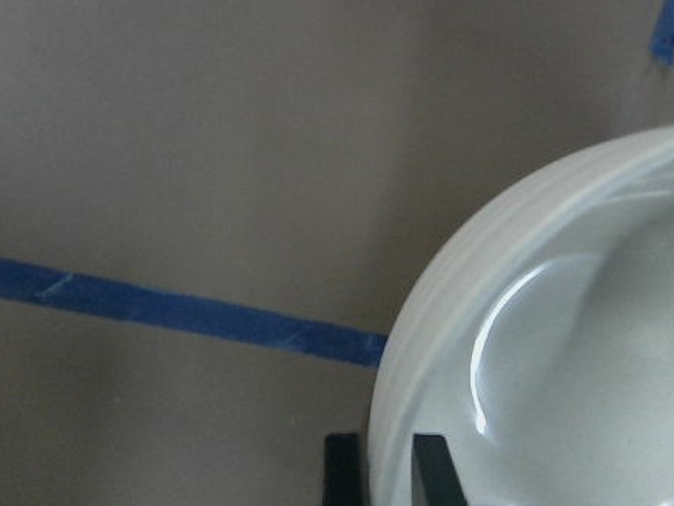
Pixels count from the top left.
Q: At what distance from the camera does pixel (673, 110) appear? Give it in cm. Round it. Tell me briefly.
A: Pixel (673, 110) lies at roughly 20 cm from the camera.
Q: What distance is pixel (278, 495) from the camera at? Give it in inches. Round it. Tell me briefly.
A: Relative to the camera, pixel (278, 495) sits at a depth of 8 in.
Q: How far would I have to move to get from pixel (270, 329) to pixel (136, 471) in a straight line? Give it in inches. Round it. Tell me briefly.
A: A straight line from pixel (270, 329) to pixel (136, 471) would be 2 in long.
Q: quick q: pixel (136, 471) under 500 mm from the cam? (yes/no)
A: Yes.
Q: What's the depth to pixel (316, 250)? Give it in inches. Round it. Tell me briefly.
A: In camera coordinates, pixel (316, 250) has a depth of 8 in.
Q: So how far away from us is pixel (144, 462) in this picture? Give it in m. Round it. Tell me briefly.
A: The estimated depth of pixel (144, 462) from the camera is 0.20 m.
